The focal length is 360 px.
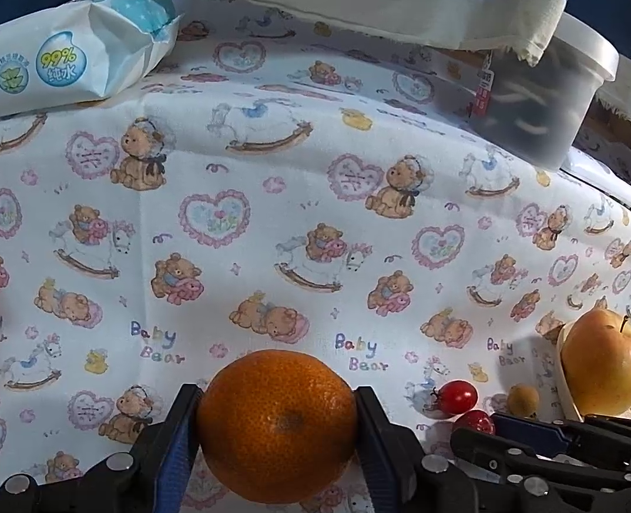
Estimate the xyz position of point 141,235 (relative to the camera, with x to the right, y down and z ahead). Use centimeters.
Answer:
(-9.1, -1.3, 17.4)

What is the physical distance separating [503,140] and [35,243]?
297 millimetres

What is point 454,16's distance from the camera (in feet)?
0.630

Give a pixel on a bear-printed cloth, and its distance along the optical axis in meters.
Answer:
(168, 213), 0.173 meters

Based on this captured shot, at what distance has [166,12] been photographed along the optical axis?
17.1 cm

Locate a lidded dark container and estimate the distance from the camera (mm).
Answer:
(546,100), 181 mm

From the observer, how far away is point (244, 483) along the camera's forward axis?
84 millimetres

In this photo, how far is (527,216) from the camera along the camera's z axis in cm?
21.3

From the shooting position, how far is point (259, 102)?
0.527 feet

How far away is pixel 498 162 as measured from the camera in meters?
0.191

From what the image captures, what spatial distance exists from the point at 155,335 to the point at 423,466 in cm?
18.1

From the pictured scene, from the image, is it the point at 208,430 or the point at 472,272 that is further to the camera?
the point at 472,272

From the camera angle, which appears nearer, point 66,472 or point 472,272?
point 66,472

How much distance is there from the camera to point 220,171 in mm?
168

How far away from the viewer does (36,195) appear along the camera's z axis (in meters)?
0.149

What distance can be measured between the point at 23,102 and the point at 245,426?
17.3cm

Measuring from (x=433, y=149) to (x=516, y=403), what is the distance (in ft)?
0.579

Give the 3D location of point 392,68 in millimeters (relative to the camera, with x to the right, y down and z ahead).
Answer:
(64, -150, 255)

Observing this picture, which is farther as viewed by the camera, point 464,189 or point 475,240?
point 475,240
